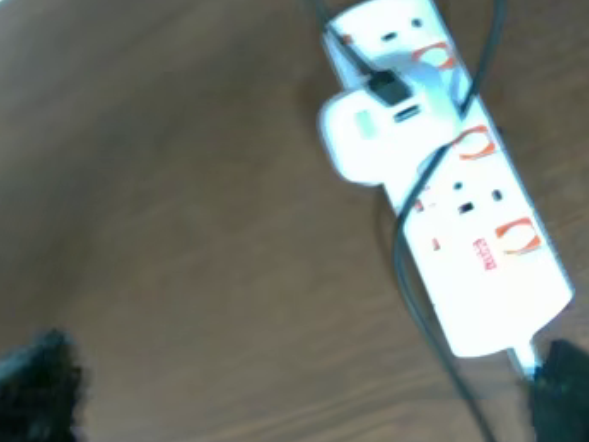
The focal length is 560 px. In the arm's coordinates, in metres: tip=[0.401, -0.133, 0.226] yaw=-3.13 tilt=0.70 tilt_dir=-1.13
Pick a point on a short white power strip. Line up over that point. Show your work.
Short white power strip: at (492, 273)
Going straight down, the gripper lands at: (445, 302)
Offset right in the image ≈ 0.024 m
Offset up in the image ≈ 0.015 m
Image right, in the arm's axes = (cos(yaw), sin(yaw)) = (cos(-3.13), sin(-3.13)) = (-1.000, -0.012)
Image up, in the arm's axes = (-sin(yaw), cos(yaw)) = (0.012, -1.000)
Move = offset right × image right + offset up × image up = 0.024 × (-1.000, -0.012) + 0.015 × (0.012, -1.000) = (-0.024, -0.015) m
Target = tip + move = (0.401, -0.133) + (-0.024, -0.015) = (0.377, -0.148) m
Length of the move = √((-0.024)² + (-0.015)²) = 0.028 m
Lined up to begin with (within 0.02 m)? 0.028 ≥ 0.02, so no
